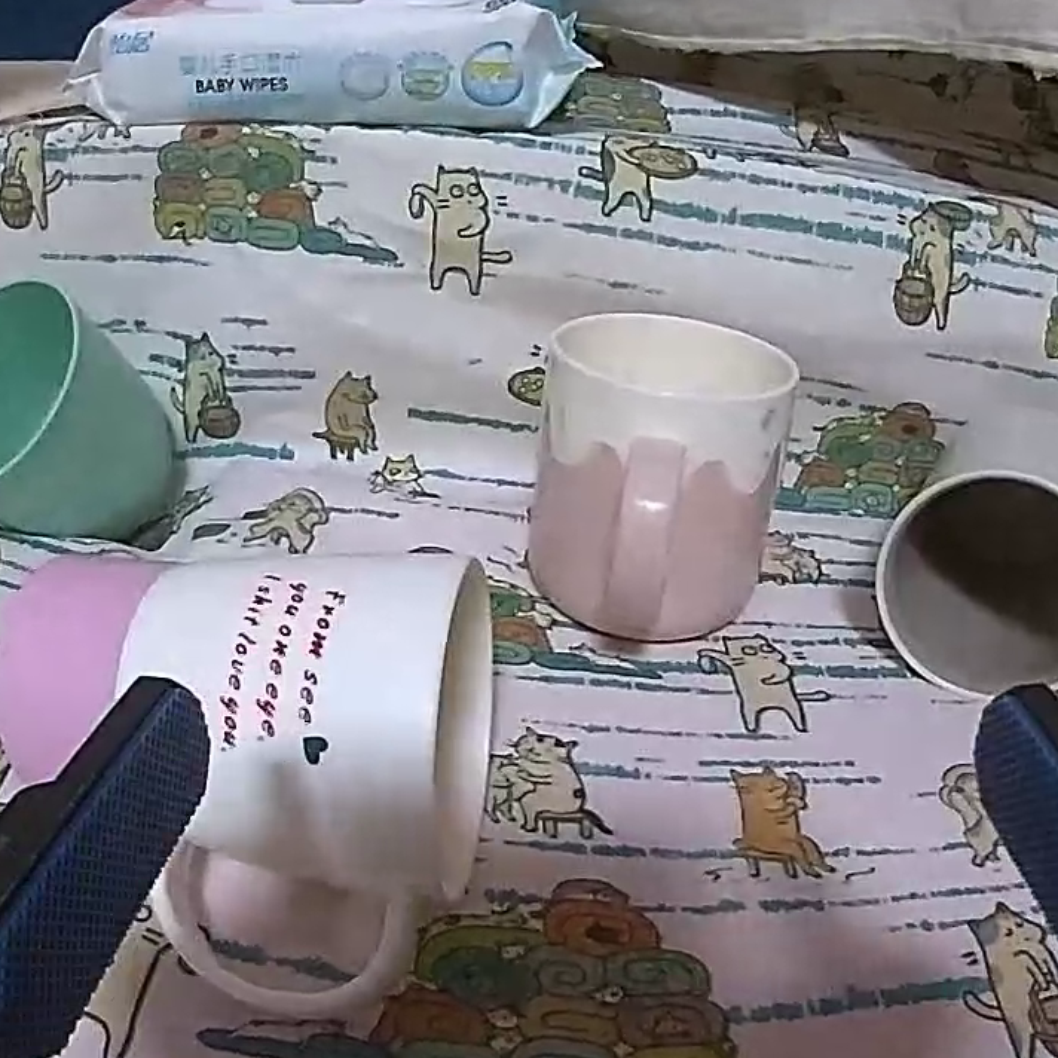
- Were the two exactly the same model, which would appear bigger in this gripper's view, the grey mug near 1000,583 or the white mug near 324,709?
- The white mug.
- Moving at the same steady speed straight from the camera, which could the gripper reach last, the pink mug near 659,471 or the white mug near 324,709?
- The pink mug.
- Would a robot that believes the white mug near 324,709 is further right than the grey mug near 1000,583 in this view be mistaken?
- Yes.
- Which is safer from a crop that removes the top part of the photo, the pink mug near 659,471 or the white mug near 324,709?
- The white mug.
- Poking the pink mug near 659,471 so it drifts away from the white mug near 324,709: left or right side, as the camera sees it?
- Left.
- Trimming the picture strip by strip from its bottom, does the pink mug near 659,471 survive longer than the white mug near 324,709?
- Yes.
